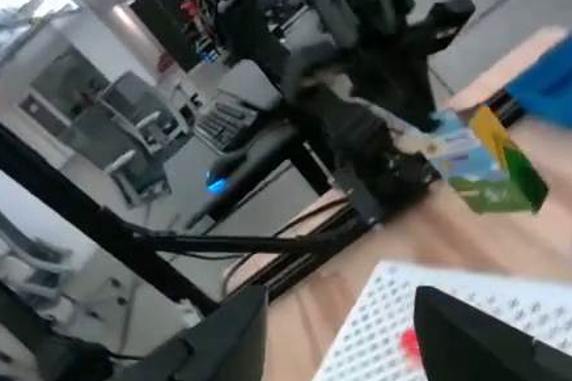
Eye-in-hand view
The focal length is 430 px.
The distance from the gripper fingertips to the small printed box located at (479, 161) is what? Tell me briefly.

Close to 28.9 cm.

